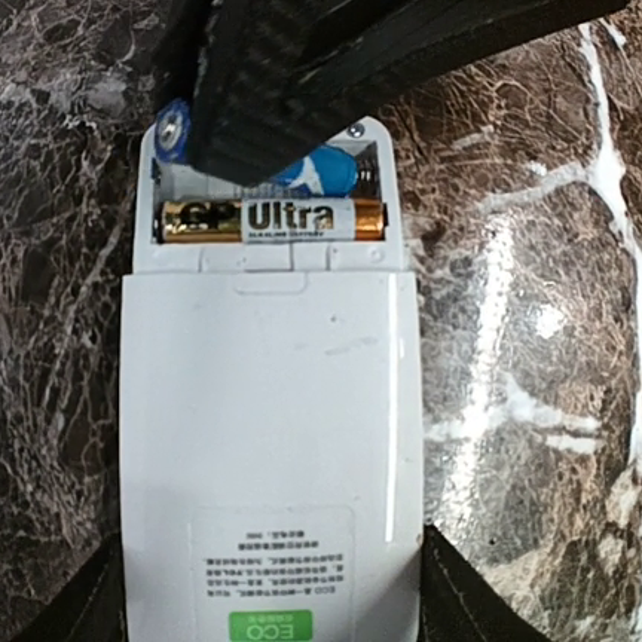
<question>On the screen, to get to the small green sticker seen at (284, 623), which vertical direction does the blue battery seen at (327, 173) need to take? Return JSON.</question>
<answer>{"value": "down"}</answer>
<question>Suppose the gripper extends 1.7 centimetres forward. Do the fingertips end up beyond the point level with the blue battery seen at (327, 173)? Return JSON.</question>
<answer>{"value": false}</answer>
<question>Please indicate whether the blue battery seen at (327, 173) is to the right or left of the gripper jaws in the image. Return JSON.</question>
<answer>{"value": "right"}</answer>
